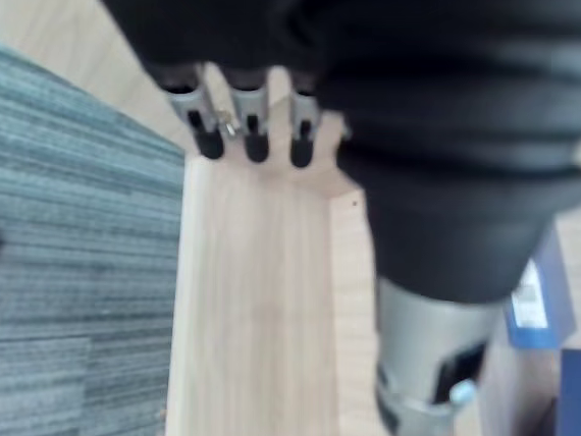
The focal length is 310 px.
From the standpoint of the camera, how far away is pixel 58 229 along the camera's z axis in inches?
17.12

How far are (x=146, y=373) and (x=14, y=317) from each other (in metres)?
0.191

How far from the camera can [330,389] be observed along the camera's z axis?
2.141 feet

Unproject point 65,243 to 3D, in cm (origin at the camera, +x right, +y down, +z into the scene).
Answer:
(-31.4, 3.6, 43.8)

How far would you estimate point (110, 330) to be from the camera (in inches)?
17.99

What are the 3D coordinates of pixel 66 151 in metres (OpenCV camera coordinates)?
(-0.326, -0.098, 0.458)

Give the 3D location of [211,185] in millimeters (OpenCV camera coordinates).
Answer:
(-139, -57, 542)

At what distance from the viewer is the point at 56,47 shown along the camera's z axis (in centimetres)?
36.9

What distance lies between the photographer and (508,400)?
0.247m

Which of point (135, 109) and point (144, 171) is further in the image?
point (144, 171)

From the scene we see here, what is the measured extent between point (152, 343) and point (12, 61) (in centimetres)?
45.1

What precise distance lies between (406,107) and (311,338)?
64.7cm

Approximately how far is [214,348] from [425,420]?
1.544ft

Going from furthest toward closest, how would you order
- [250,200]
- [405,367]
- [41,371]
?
[250,200], [41,371], [405,367]

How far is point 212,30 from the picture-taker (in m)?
0.056

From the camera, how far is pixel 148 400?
0.476m

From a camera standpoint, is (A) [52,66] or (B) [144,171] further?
(B) [144,171]

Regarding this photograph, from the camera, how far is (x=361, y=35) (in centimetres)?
4.7

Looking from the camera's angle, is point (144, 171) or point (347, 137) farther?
point (144, 171)

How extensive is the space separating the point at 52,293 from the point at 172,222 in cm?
19.7

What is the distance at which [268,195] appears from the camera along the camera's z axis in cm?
62.2

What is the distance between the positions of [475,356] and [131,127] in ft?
1.915

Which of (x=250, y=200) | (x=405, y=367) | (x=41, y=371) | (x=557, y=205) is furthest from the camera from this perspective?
(x=250, y=200)
